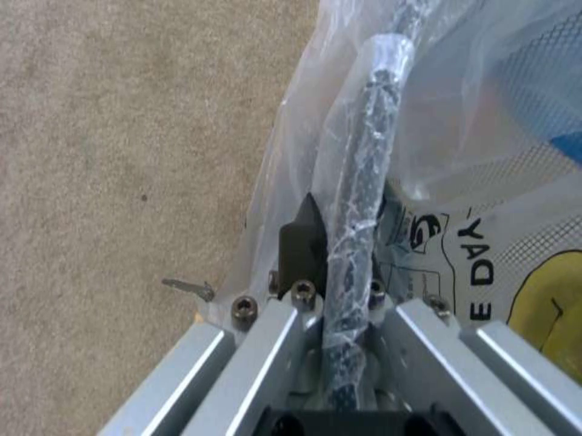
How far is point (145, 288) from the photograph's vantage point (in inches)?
13.11

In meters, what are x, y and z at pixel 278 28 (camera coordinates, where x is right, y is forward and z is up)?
(-0.019, 0.426, 0.206)

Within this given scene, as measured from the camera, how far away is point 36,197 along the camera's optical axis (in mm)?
313

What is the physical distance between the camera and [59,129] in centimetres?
33.0

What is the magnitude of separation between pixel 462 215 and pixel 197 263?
0.277m

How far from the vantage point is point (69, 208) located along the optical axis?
1.053 feet

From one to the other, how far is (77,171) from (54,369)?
15.7 cm

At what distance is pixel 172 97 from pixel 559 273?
0.398 m

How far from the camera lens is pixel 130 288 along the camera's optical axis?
0.329 m

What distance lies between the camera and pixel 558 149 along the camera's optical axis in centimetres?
19.8

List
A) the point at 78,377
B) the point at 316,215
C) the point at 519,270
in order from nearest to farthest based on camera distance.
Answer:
the point at 316,215
the point at 519,270
the point at 78,377

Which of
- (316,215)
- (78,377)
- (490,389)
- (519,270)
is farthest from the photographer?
(78,377)

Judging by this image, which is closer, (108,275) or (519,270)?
(519,270)

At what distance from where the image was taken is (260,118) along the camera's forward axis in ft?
1.313

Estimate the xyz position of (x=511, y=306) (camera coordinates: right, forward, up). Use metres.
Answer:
(0.162, 0.218, -0.048)

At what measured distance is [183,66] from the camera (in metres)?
0.381

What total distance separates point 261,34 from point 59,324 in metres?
0.358

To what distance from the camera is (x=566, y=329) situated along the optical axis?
0.194 m

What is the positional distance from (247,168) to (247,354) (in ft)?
1.059

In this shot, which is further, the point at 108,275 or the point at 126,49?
the point at 126,49

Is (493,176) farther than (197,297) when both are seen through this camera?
No

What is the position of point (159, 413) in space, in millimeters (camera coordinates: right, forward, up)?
(-29, 65, -32)

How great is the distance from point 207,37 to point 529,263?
39.5 centimetres
